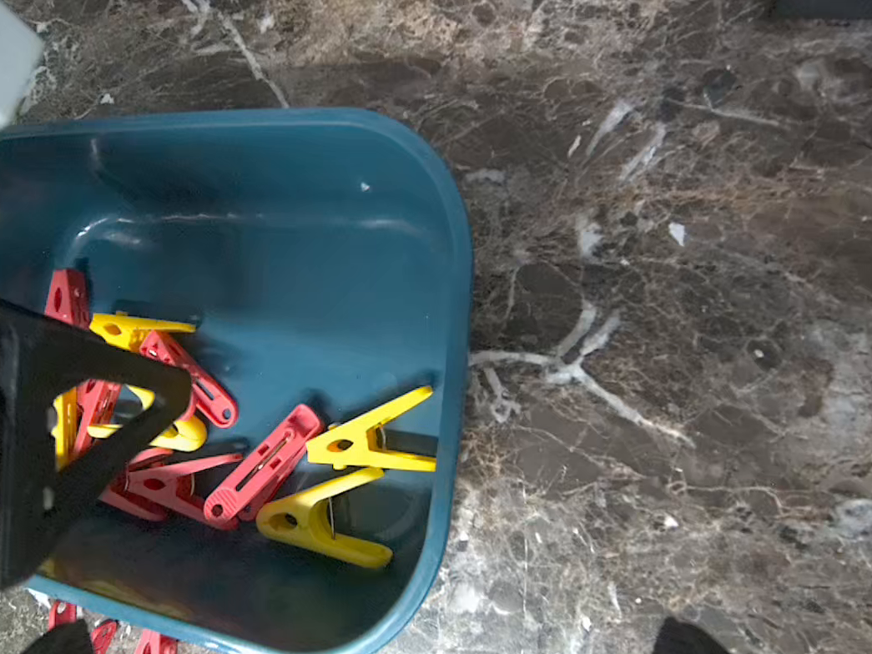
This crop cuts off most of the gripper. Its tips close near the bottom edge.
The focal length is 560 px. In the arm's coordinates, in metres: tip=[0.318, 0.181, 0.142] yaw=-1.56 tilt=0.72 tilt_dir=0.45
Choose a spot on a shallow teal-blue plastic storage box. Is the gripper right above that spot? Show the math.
Shallow teal-blue plastic storage box: pixel (279, 226)
Spot straight below the gripper: (489, 527)
Error right in the picture ≈ -0.091 m
Error up in the picture ≈ 0.120 m
Picture right, in the arm's axes = (cos(yaw), sin(yaw)) = (cos(-1.56), sin(-1.56)) = (0.011, -1.000)
Picture up, in the arm's axes = (-sin(yaw), cos(yaw)) = (1.000, 0.011)
Move = error right × picture right + error up × picture up = -0.091 × (0.011, -1.000) + 0.120 × (1.000, 0.011) = (0.119, 0.092) m
New position = tip + move = (0.318, 0.181) + (0.119, 0.092) = (0.437, 0.273) m
Distance to move = √(0.119² + 0.092²) = 0.150 m
Lined up (within 0.02 m)? 0.150 ≥ 0.02, so no
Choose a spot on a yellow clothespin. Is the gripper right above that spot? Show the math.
Yellow clothespin: pixel (295, 518)
Spot straight below the gripper: (489, 527)
Error right in the picture ≈ -0.076 m
Error up in the picture ≈ 0.001 m
Picture right, in the arm's axes = (cos(yaw), sin(yaw)) = (cos(-1.56), sin(-1.56)) = (0.011, -1.000)
Picture up, in the arm's axes = (-sin(yaw), cos(yaw)) = (1.000, 0.011)
Move = error right × picture right + error up × picture up = -0.076 × (0.011, -1.000) + 0.001 × (1.000, 0.011) = (0.000, 0.076) m
New position = tip + move = (0.318, 0.181) + (0.000, 0.076) = (0.318, 0.257) m
Distance to move = √(0.000² + 0.076²) = 0.076 m
Lined up (within 0.02 m)? 0.076 ≥ 0.02, so no
